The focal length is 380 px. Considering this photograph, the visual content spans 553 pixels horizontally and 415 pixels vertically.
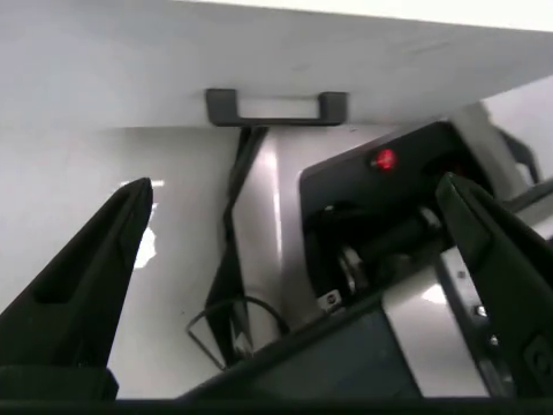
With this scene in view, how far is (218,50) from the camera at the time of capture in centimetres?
20.4

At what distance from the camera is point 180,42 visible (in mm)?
195

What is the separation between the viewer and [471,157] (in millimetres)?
572

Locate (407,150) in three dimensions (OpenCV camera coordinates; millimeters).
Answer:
(188, -81, 543)

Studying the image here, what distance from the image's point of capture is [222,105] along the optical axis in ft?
0.898

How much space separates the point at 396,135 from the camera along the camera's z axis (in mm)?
531

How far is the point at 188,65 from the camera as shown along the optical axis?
0.737ft

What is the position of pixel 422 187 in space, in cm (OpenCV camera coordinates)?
(21.6, -2.9, 55.9)

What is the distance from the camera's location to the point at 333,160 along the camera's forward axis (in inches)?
19.98

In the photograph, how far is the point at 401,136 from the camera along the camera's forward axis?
534 millimetres

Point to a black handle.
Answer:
(275,106)
